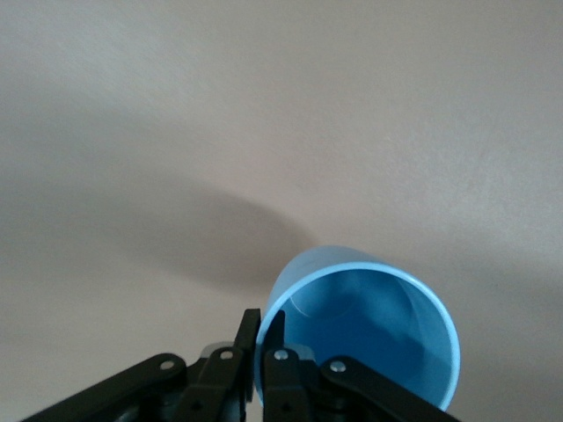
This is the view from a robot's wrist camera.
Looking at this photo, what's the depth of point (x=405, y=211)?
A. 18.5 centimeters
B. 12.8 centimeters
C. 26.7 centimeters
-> C. 26.7 centimeters
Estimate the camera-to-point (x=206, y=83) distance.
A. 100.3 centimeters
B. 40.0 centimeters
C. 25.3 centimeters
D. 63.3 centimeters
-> C. 25.3 centimeters
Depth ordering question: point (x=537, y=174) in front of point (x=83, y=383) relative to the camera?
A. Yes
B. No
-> A. Yes
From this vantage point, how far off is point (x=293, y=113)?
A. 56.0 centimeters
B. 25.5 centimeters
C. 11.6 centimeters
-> B. 25.5 centimeters
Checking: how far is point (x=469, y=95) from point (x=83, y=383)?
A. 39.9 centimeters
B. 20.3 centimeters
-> A. 39.9 centimeters
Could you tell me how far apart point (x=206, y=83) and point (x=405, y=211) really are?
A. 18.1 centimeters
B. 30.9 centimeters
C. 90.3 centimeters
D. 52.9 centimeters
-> A. 18.1 centimeters
